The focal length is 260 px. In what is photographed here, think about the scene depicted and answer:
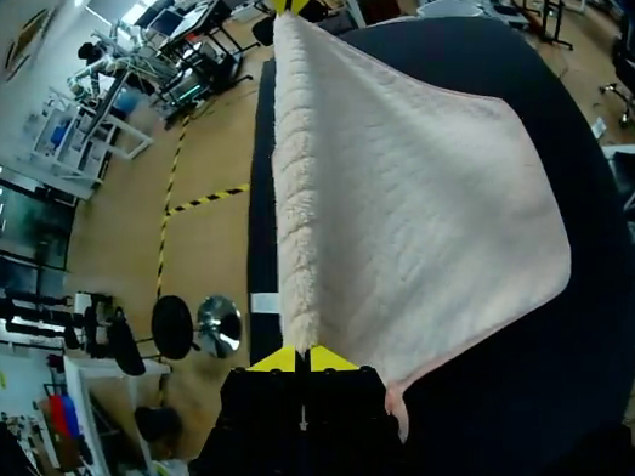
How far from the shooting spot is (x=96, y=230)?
7.247 ft

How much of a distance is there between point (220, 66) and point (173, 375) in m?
2.412

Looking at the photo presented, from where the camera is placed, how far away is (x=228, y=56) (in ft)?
5.964

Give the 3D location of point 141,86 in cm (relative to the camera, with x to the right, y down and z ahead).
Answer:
(-193.3, -173.8, 201.4)

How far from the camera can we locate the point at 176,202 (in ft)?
5.385

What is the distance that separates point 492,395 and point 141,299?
2.069m

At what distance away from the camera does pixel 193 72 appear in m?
1.581

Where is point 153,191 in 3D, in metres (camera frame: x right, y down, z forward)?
(-1.356, -0.402, 1.808)

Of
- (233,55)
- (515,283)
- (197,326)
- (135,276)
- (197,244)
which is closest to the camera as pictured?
(515,283)

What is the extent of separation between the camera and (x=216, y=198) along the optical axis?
4.867ft

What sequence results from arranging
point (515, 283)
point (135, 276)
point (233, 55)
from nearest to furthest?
point (515, 283), point (135, 276), point (233, 55)

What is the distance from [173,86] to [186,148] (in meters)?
0.635

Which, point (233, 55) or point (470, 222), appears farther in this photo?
point (233, 55)

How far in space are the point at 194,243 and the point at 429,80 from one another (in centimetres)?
149.3

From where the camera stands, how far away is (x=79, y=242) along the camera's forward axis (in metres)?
2.437

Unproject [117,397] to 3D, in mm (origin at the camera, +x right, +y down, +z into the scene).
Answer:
(-1779, 1447, 1444)

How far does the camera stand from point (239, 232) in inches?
53.15

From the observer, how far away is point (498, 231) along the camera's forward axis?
0.234 metres

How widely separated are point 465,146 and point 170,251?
174.8 centimetres

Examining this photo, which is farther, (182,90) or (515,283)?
(182,90)

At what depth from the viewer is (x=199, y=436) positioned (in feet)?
3.625

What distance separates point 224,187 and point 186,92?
1131 millimetres

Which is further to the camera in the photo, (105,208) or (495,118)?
(105,208)
